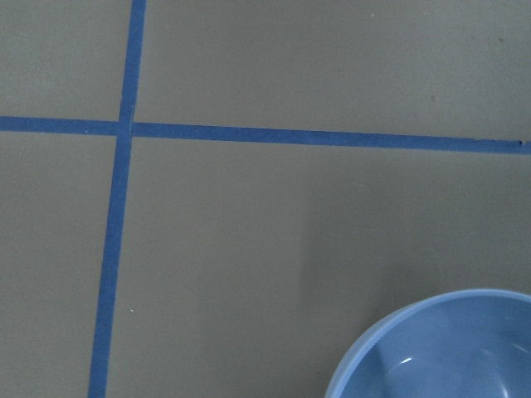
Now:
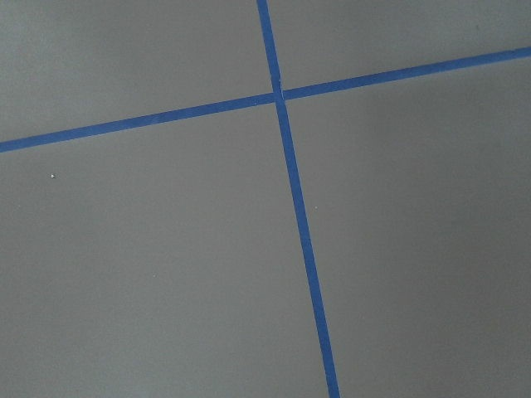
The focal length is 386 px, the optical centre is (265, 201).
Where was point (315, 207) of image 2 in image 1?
[135, 310]
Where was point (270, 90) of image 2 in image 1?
[116, 119]
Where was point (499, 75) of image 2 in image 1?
[452, 170]
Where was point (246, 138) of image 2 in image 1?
[60, 178]
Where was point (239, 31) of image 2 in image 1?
[97, 29]
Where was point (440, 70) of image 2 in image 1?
[370, 144]
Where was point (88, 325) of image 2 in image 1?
out of view
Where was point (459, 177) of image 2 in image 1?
[368, 309]
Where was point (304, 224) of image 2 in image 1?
[108, 334]
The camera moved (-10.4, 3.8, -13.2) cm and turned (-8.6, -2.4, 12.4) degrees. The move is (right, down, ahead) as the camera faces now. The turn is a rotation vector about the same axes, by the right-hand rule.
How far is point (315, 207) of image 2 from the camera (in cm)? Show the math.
Match in image 1: (135, 310)
Lens distortion: small
Corrected for the turn = (135, 310) rotated by (8.6, 2.4, -12.4) degrees = (176, 271)
Shift in x = 176 − 315 = -139 px
Pixels from centre = 176 − 265 = -89 px
Depth = (focal length × move right − pixels from centre × move ahead) / shift = (386 × (-10.4) − (-89) × (-13.2)) / (-139) = (-4014.4 − 1174.8) / (-139) = -5189.2 / (-139) = 37.3 cm
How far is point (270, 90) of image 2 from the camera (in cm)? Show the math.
Match in image 1: (116, 119)
Lens distortion: small
Corrected for the turn = (116, 119) rotated by (8.6, 2.4, -12.4) degrees = (108, 92)
Shift in x = 108 − 270 = -162 px
Pixels from centre = 108 − 265 = -157 px
Depth = (focal length × move right − pixels from centre × move ahead) / shift = (386 × (-10.4) − (-157) × (-13.2)) / (-162) = (-4014.4 − 2072.4) / (-162) = -6086.8 / (-162) = 37.6 cm
